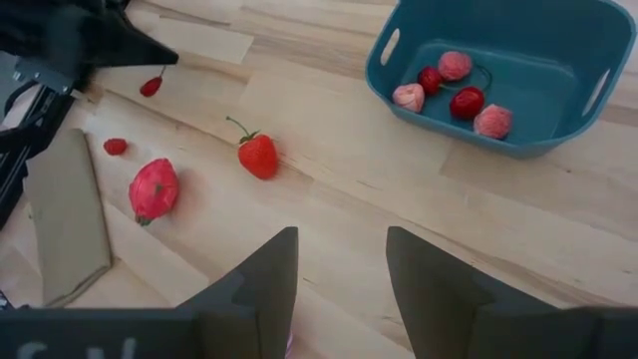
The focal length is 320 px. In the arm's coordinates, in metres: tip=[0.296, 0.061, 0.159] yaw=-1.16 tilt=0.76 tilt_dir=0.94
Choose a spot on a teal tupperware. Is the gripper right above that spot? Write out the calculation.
Teal tupperware: at (552, 45)
Where the gripper would land: (421, 258)
Error right in the picture ~ 0.111 m
Error up in the picture ~ 0.155 m
Picture right, in the arm's axes = (cos(yaw), sin(yaw)) = (cos(-1.16), sin(-1.16)) = (0.399, -0.917)
Picture up, in the arm's axes = (-sin(yaw), cos(yaw)) = (0.917, 0.399)
Move = error right * picture right + error up * picture up = 0.111 * (0.399, -0.917) + 0.155 * (0.917, 0.399) = (0.186, -0.040) m
Target = tip + move = (0.296, 0.061) + (0.186, -0.040) = (0.482, 0.021) m
Distance to move = sqrt(0.186**2 + (-0.040)**2) = 0.190 m
Lined up (within 0.02 m)? 0.190 >= 0.02, so no
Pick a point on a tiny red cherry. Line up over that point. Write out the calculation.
Tiny red cherry: at (431, 79)
Where the gripper would land: (421, 258)
Error right in the picture ~ 0.022 m
Error up in the picture ~ 0.146 m
Picture right, in the arm's axes = (cos(yaw), sin(yaw)) = (cos(-1.16), sin(-1.16)) = (0.399, -0.917)
Picture up, in the arm's axes = (-sin(yaw), cos(yaw)) = (0.917, 0.399)
Move = error right * picture right + error up * picture up = 0.022 * (0.399, -0.917) + 0.146 * (0.917, 0.399) = (0.143, 0.038) m
Target = tip + move = (0.296, 0.061) + (0.143, 0.038) = (0.439, 0.099) m
Distance to move = sqrt(0.143**2 + 0.038**2) = 0.148 m
Lined up to begin with (within 0.02 m)? 0.148 >= 0.02, so no
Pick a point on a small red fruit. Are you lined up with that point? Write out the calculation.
Small red fruit: at (257, 153)
Where the gripper would land: (421, 258)
Error right in the picture ~ -0.141 m
Error up in the picture ~ 0.100 m
Picture right, in the arm's axes = (cos(yaw), sin(yaw)) = (cos(-1.16), sin(-1.16)) = (0.399, -0.917)
Picture up, in the arm's axes = (-sin(yaw), cos(yaw)) = (0.917, 0.399)
Move = error right * picture right + error up * picture up = -0.141 * (0.399, -0.917) + 0.100 * (0.917, 0.399) = (0.035, 0.169) m
Target = tip + move = (0.296, 0.061) + (0.035, 0.169) = (0.331, 0.230) m
Distance to move = sqrt(0.035**2 + 0.169**2) = 0.173 m
Lined up (within 0.02 m)? 0.173 >= 0.02, so no
